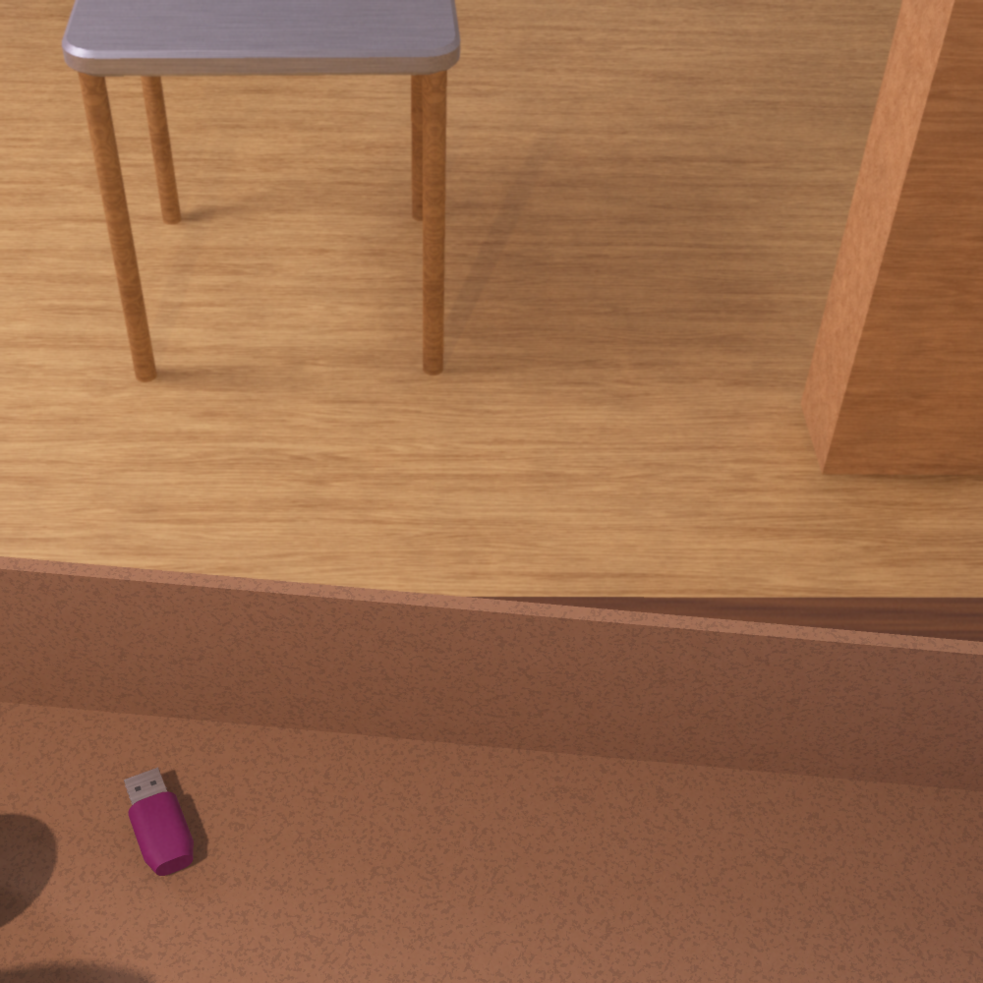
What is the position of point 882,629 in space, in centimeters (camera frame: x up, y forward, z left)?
(-5.4, 52.5, -15.3)

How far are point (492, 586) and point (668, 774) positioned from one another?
1.057 metres

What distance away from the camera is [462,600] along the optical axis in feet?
1.407

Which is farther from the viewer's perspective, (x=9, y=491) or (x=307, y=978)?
(x=9, y=491)

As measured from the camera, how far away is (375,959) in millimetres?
416

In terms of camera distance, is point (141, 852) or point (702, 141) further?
point (702, 141)

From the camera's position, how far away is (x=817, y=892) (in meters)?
0.438

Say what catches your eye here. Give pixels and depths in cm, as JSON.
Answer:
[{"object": "USB stick", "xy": [158, 824], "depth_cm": 43.6}]

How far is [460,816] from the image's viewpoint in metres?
0.454

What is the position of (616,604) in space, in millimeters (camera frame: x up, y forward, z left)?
(-45, 530, -50)

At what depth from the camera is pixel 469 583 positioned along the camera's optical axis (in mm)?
1526

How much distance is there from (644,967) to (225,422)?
137.3 cm

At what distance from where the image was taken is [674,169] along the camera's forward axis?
2210 millimetres

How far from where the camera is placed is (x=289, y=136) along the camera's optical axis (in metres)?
2.245

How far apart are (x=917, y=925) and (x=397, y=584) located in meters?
1.118

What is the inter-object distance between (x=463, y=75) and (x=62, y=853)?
217.2cm

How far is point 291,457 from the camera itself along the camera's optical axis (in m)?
1.669

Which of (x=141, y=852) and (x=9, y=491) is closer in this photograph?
(x=141, y=852)
